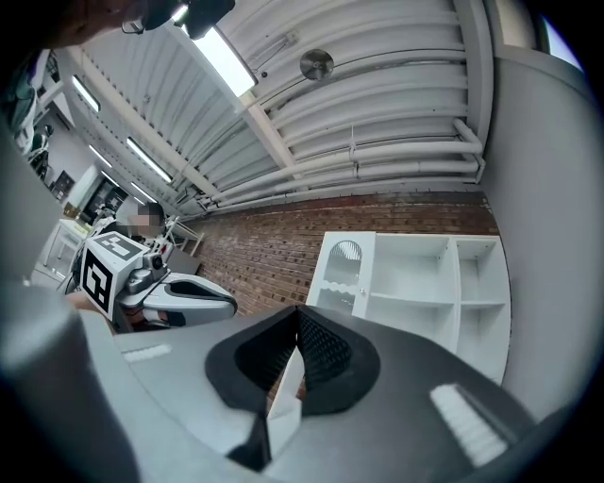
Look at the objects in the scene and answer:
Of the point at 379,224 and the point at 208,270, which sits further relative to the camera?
the point at 208,270

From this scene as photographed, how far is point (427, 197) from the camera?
3.158ft

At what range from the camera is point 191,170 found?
2237mm

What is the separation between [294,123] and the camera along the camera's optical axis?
1222 millimetres

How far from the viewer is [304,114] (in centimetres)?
110.1

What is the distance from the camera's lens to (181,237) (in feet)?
10.162

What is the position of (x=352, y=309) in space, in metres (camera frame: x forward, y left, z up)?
(0.600, -0.244, -0.333)

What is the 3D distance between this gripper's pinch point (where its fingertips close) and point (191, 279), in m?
0.153

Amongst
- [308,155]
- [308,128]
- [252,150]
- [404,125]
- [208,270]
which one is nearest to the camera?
[404,125]

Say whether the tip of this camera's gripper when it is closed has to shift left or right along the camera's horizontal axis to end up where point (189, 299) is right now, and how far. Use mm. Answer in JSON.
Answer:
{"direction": "left", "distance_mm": 112}

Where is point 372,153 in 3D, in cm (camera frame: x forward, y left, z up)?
(89.7, -53.3, 62.5)

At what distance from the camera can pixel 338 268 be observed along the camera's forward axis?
74.4 cm

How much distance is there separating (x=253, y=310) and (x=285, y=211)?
1.175 m

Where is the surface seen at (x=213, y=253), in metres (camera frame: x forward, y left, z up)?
(2.137, 1.410, -0.249)

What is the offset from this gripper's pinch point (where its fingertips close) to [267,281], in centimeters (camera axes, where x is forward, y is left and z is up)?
(123.2, 30.6, -37.0)

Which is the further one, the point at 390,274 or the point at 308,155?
the point at 308,155

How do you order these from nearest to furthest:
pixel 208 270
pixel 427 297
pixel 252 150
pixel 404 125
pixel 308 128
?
pixel 427 297, pixel 404 125, pixel 308 128, pixel 252 150, pixel 208 270

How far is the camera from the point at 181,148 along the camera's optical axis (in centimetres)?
183.6

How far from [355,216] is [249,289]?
1266 mm

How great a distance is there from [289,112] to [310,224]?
45.31 inches

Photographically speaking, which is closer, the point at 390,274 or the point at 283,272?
the point at 390,274

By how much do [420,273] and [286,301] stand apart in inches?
39.53

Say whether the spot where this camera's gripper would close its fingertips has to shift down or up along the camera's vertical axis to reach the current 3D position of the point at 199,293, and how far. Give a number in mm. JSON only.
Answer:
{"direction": "down", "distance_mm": 22}

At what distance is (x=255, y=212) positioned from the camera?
212.4 centimetres

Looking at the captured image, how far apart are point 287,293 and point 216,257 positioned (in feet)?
4.857

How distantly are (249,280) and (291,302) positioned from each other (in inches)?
23.10

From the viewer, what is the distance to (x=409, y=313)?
2.074 feet
